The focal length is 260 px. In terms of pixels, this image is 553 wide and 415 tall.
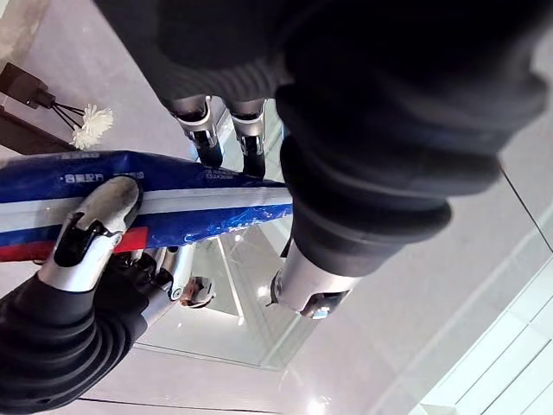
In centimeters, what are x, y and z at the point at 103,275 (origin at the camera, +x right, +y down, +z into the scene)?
(-14.8, 4.7, 21.6)

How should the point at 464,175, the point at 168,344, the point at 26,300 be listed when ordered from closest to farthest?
the point at 464,175
the point at 26,300
the point at 168,344

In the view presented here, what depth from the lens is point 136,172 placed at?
0.520ft

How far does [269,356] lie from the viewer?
3.578 feet

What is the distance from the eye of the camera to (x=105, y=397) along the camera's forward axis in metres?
0.763

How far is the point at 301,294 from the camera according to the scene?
5.11 inches

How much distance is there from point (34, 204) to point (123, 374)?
85.4 centimetres

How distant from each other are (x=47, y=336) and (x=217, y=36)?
17.2 cm

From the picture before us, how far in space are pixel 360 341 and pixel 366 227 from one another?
107.8 cm

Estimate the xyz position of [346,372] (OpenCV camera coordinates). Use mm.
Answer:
(241, 602, 1027)

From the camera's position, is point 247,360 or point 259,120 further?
point 247,360

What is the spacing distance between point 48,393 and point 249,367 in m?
0.999

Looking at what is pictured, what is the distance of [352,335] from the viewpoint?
1.001 meters

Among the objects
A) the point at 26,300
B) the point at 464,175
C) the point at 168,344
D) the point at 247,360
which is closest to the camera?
the point at 464,175

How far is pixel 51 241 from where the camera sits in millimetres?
152

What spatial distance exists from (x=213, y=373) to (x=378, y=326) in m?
0.626

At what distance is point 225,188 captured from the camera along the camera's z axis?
0.170 metres

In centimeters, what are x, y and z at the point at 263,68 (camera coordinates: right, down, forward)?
(-0.7, -4.6, 8.2)

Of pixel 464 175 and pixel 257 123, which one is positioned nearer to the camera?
pixel 464 175

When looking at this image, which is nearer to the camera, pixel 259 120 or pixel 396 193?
pixel 396 193

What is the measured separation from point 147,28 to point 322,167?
0.066m

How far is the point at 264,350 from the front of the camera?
108.5 cm

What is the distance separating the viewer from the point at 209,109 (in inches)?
5.38
